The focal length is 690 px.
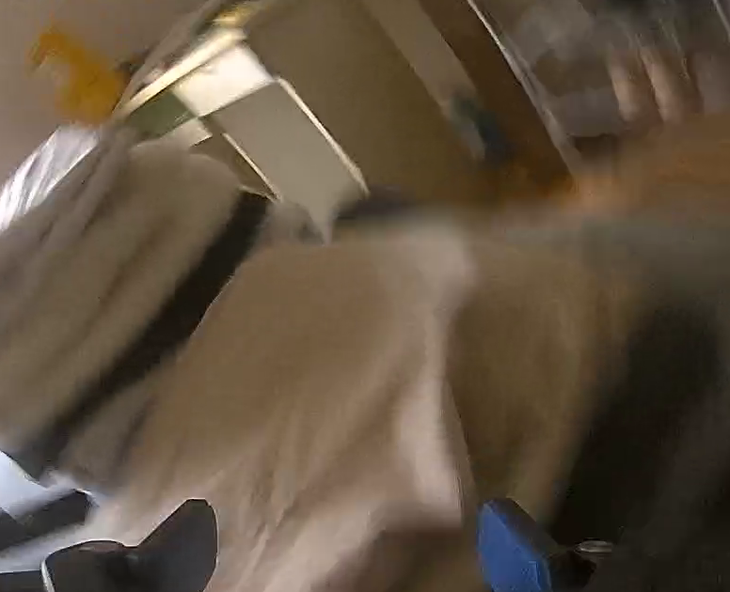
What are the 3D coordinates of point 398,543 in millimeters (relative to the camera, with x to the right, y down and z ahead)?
(9, 67, 184)

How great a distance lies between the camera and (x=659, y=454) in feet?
0.78

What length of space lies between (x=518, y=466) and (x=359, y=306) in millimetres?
95

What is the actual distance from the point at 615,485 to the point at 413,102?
133.3 cm

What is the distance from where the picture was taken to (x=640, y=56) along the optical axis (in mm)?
1212

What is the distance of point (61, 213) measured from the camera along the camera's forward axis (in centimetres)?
39.3

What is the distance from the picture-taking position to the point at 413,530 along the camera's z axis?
18.4 cm

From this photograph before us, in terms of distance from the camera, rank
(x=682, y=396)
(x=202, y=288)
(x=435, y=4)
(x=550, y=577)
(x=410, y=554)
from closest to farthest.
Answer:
(x=550, y=577), (x=410, y=554), (x=682, y=396), (x=202, y=288), (x=435, y=4)

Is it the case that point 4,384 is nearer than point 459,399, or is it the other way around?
point 459,399

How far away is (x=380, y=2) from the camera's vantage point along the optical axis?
1377mm

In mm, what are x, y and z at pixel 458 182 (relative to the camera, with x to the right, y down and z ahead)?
(206, -252, 1549)

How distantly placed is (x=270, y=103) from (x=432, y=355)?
1.21 meters

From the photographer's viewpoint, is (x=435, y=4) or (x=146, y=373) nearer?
(x=146, y=373)

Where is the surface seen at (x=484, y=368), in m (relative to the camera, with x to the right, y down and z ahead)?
(0.036, 0.022, 0.214)

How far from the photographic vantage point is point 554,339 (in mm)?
217

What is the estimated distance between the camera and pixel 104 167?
0.41 meters

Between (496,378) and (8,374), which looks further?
(8,374)

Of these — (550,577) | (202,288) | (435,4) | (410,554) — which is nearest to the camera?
(550,577)

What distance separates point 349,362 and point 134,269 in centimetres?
22.1

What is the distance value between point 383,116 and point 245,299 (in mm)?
1129

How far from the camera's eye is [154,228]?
43.2cm

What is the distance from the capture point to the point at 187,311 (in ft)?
1.41
